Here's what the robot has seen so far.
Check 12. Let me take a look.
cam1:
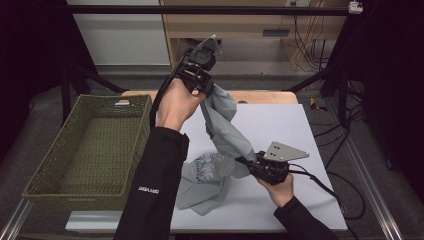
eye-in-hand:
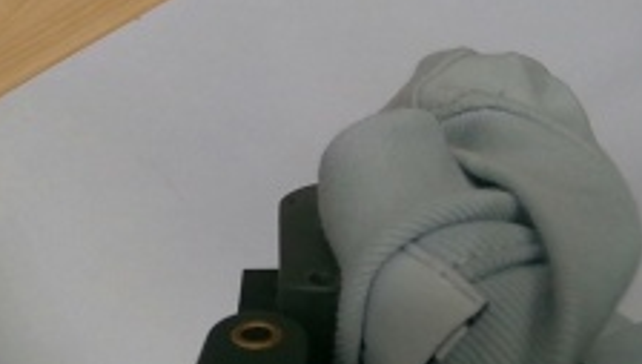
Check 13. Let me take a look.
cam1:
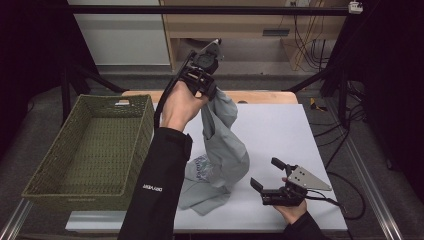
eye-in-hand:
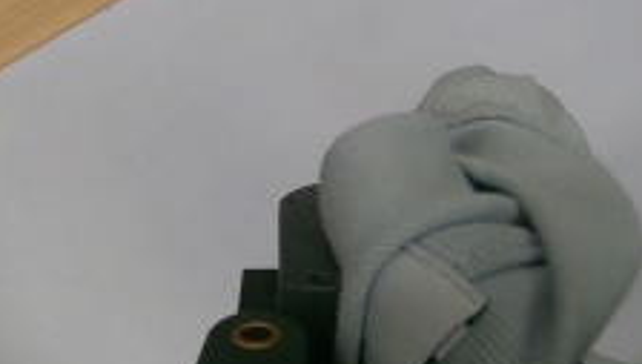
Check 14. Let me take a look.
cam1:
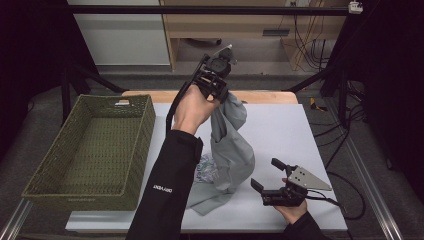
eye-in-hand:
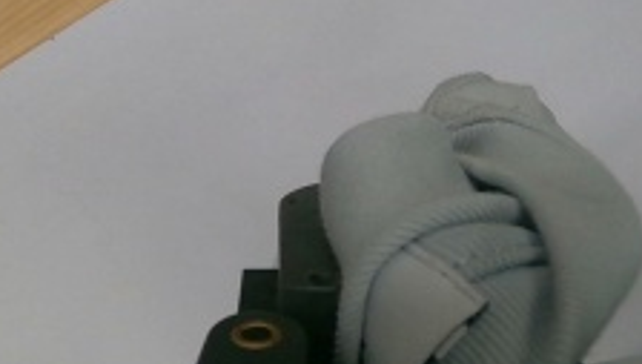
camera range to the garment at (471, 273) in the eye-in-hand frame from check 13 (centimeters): 7.1
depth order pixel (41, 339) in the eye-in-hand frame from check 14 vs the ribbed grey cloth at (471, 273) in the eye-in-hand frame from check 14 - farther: pixel (41, 339) in the eye-in-hand frame from check 14
